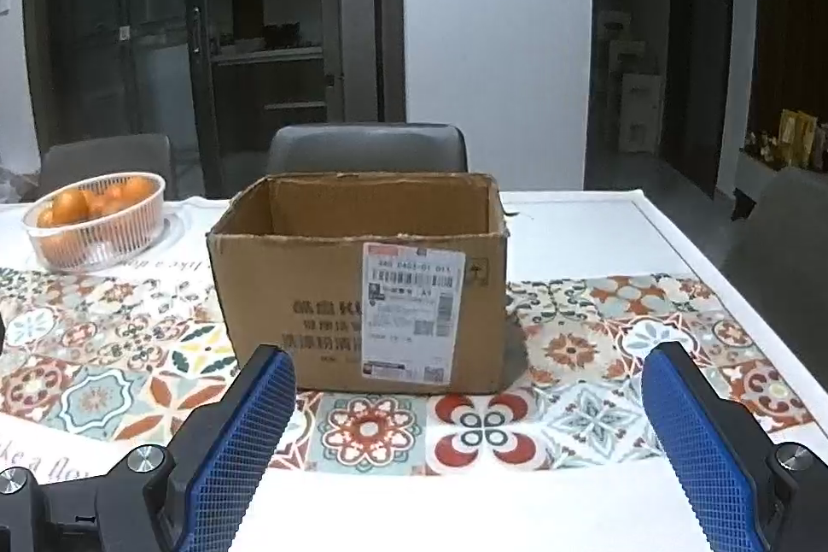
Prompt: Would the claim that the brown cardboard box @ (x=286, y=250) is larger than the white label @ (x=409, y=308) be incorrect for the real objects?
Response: No

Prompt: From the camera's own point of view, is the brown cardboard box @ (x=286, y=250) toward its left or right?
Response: Left

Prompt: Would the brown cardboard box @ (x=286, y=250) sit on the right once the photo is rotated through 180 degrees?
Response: Yes

